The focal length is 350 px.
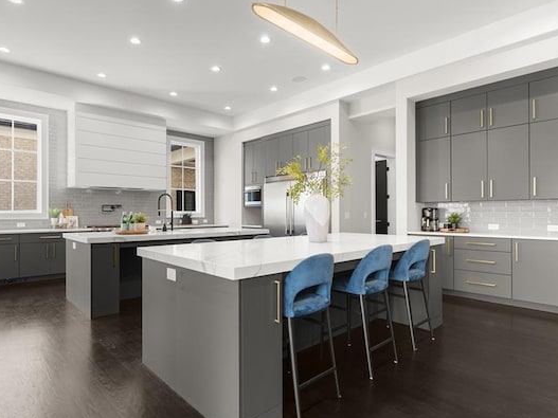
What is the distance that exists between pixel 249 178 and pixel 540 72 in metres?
5.21

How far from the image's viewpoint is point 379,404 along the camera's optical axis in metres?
2.06

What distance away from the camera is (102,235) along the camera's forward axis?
3.81 meters

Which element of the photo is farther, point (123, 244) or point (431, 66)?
point (431, 66)

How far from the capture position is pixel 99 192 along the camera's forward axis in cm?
663

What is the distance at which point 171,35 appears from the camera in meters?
4.27

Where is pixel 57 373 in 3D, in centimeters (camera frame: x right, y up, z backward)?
(-154, -114, -234)

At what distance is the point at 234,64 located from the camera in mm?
5160

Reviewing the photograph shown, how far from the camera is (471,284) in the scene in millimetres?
4673

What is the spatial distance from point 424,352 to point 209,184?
667cm

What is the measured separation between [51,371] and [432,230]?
4963 millimetres

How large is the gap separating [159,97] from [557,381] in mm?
6722

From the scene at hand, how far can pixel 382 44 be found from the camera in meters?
4.68

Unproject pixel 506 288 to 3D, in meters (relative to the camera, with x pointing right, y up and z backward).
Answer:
(2.73, -0.96, -4.39)

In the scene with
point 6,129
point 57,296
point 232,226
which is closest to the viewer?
point 57,296

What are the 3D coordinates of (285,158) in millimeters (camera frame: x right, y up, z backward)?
(114, 1008, -7024)

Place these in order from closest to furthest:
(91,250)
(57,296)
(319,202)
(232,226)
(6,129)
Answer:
(319,202) < (91,250) < (57,296) < (6,129) < (232,226)

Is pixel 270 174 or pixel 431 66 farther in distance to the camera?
pixel 270 174

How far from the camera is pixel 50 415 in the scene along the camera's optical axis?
6.06ft

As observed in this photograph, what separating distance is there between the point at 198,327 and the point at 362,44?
418 centimetres

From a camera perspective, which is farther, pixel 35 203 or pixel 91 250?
pixel 35 203

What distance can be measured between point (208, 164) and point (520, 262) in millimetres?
6561

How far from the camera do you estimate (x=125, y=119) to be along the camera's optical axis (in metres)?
6.37
